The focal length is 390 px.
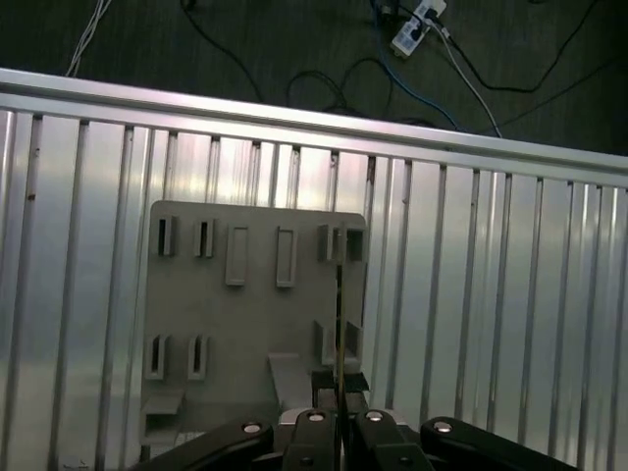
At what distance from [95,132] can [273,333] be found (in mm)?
251

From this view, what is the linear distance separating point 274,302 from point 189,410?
0.419 feet

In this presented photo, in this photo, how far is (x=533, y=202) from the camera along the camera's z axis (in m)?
0.432

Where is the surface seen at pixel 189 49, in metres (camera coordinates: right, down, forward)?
(-0.375, -0.587, 1.181)

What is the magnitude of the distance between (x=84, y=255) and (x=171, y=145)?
0.130 m

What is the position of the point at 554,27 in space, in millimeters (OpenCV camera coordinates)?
(885, -779, 1402)

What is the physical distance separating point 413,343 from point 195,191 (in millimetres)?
270

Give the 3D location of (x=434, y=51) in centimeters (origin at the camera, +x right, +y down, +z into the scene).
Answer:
(41.4, -64.5, 131.2)

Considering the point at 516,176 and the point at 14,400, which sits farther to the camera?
the point at 516,176

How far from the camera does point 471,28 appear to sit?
1340 millimetres

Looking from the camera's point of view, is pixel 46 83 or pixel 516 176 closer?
pixel 46 83

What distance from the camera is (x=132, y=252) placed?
363 mm

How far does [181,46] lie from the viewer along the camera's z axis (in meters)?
1.177

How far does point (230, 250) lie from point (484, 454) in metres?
0.292

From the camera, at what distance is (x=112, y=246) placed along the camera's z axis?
0.360 metres

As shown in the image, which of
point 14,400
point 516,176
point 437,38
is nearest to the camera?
point 14,400

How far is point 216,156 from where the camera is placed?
0.382 meters

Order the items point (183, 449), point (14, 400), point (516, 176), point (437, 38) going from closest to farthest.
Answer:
point (183, 449) → point (14, 400) → point (516, 176) → point (437, 38)

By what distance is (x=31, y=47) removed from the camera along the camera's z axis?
3.650 ft

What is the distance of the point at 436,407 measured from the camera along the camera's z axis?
1.348 feet

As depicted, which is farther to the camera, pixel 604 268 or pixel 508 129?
pixel 508 129

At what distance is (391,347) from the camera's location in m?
0.405

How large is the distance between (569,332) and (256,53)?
1.139 m
